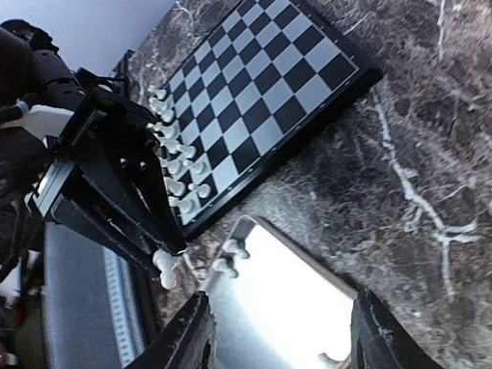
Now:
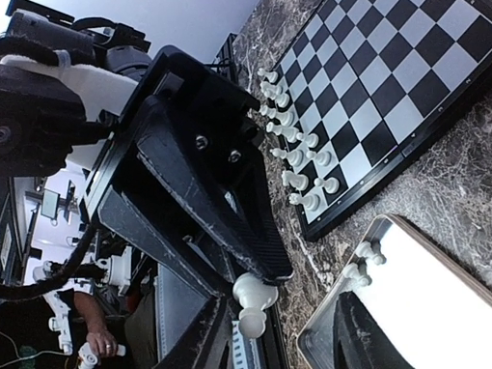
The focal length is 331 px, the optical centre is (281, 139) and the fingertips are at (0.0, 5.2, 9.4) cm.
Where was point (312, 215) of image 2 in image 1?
[187, 217]
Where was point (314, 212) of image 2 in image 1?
[189, 214]
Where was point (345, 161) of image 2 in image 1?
[217, 170]
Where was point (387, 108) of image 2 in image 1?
[254, 126]
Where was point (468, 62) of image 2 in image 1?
[324, 90]
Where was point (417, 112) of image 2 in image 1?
[278, 130]
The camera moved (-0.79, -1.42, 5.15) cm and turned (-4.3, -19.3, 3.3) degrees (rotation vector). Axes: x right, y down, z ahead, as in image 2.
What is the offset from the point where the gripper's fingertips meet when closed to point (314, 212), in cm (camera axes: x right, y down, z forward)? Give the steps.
In image 1: (189, 214)
Lens distortion: too large to triangulate
Depth ≈ 33.3 cm
Right of the camera = (x − centre x) × depth ÷ focal length = (314 − 281) × 33.3 ÷ 331 = 3.3 cm
Down from the camera = (y − centre y) × depth ÷ focal length = (212 − 139) × 33.3 ÷ 331 = 7.3 cm
Offset = (right, down, depth) − fingertips = (3.3, 7.3, 33.3) − (0.0, 5.2, 9.4) = (3.3, 2.1, 23.9) cm
Between the fingers? no
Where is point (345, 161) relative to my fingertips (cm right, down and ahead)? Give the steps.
In image 1: (217, 170)
Lens distortion: small
With the camera's turn undone = (217, 170) rotated by (4.3, 19.3, -3.3) degrees = (331, 145)
Parallax in y = 145 − 161 = -16 px
Pixels from centre = 145 − 139 = 6 px
Depth = (focal length × move down − pixels from centre × move ahead) ÷ parallax = (331 × (-1.42) − 6 × 5.15) ÷ (-16) = (-470.02 − 30.9) ÷ (-16) = -500.92 ÷ (-16) = 31.3 cm
Right of the camera = (x − centre x) × depth ÷ focal length = (345 − 281) × 31.3 ÷ 331 = 6.1 cm
Down from the camera = (y − centre y) × depth ÷ focal length = (161 − 139) × 31.3 ÷ 331 = 2.1 cm
Offset = (right, down, depth) − fingertips = (6.1, 2.1, 31.3) − (0.0, 5.2, 9.4) = (6.1, -3.1, 21.9) cm
Between the fingers? no
